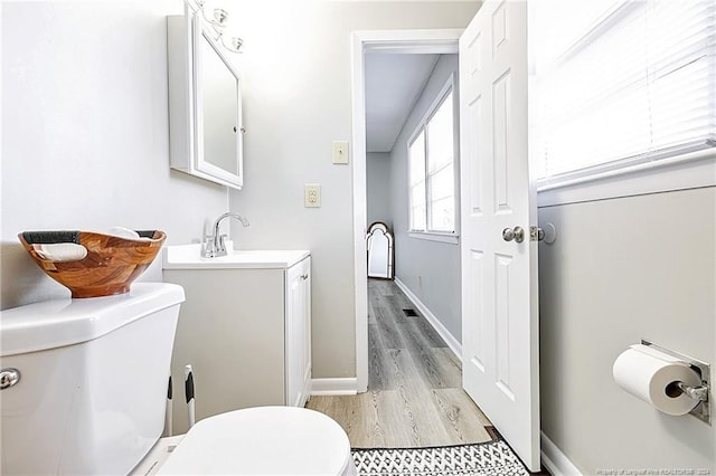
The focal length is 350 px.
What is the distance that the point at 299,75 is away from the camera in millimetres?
1915

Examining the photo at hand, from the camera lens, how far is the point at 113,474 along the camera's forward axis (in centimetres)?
63

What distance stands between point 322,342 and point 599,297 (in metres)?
1.33

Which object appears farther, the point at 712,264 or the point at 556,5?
the point at 556,5

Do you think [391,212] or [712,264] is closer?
[712,264]

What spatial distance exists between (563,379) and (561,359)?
0.07 meters

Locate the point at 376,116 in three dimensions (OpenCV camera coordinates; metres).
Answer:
(0.25, -1.62, 4.70)

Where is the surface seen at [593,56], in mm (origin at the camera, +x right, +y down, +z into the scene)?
(721, -557, 1079)

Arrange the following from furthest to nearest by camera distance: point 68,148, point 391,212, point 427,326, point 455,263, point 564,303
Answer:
1. point 391,212
2. point 427,326
3. point 455,263
4. point 564,303
5. point 68,148

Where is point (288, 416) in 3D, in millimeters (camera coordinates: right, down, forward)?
(-157, 402, 793)

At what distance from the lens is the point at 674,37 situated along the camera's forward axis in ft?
2.68

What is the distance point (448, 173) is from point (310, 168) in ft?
5.13

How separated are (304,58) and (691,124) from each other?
1.69 metres

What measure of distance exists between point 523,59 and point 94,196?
140 centimetres

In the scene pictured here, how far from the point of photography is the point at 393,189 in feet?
20.7

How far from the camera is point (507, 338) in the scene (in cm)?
139

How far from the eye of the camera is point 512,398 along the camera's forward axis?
4.42 ft

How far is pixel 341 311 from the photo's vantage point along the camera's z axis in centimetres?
193

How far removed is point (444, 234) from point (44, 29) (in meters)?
2.53

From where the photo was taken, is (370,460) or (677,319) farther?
(370,460)

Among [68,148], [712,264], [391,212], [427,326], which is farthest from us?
[391,212]

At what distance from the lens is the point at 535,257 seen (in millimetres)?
1221

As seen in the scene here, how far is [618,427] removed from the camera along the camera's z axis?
98 cm
